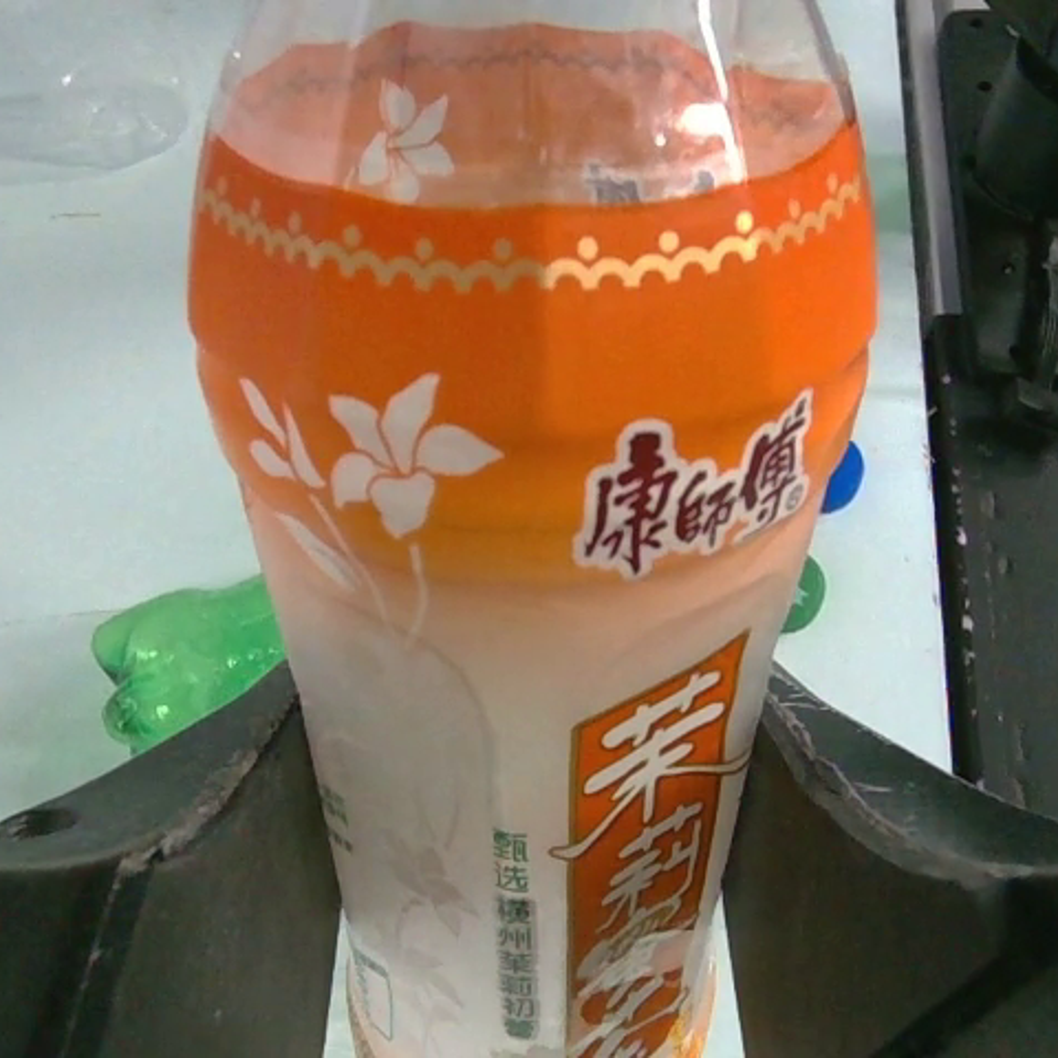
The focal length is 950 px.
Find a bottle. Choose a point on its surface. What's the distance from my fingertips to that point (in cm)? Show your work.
Where the fingertips would meet: at (539, 644), depth ≈ 14.9 cm
Bottle: at (532, 230), depth ≈ 6.2 cm
Forward = object depth − fingertip depth = 6.2 − 14.9 = -8.7 cm
Right of the fingertips ≈ 0.1 cm
Down from the fingertips ≈ -3.7 cm
Straight-line distance = √(forward² + right² + down²) = √((-8.7)² + 0.1² + (-3.7)²) = 9.5 cm
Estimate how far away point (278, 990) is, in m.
0.094
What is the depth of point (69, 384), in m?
0.413
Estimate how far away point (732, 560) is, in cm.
7.7
